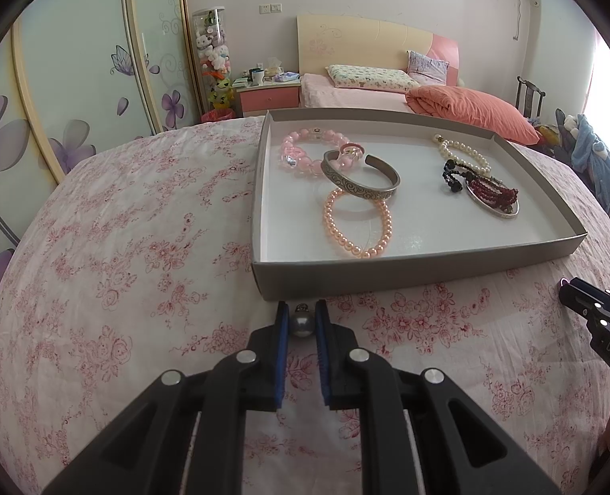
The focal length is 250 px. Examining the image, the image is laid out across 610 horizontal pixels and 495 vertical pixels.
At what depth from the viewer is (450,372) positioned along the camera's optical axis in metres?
0.10

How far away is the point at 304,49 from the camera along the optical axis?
4.845 ft

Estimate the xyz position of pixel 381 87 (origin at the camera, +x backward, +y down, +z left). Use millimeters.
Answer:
(-1381, -1108, -529)

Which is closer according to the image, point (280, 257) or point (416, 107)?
point (280, 257)

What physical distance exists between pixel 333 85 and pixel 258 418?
1784 mm

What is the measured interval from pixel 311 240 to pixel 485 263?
0.12m

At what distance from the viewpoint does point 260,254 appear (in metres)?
0.12

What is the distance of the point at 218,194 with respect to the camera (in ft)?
0.64

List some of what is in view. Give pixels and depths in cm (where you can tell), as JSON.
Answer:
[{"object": "engraved metal cuff bangle", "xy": [361, 180]}, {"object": "peach pearl bracelet", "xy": [357, 226]}, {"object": "shallow grey cardboard tray", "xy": [403, 269], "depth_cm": 11.7}, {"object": "grey pearl earring", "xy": [302, 322], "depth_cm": 11.8}, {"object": "bed", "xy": [366, 96], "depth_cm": 127.5}, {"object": "salmon quilt", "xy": [470, 110], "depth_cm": 82.3}]

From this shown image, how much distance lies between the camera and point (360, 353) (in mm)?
75

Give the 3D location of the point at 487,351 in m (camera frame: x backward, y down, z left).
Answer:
(-0.106, 0.061, -0.109)

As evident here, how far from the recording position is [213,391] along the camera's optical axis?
0.06m

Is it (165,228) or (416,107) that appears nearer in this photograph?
(165,228)

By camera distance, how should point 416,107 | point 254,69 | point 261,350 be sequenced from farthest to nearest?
point 254,69 → point 416,107 → point 261,350

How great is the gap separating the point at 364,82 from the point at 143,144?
5.208ft

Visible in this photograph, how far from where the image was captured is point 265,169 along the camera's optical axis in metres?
0.19

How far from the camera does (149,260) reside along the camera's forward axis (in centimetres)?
15.2

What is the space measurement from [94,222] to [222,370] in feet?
0.77
